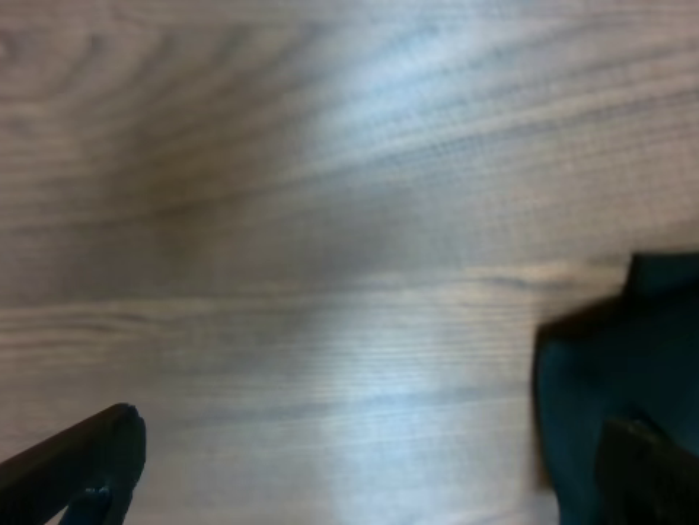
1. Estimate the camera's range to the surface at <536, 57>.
221 mm
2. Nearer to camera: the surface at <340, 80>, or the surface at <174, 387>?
the surface at <340, 80>
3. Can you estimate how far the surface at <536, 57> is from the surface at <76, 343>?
269 mm
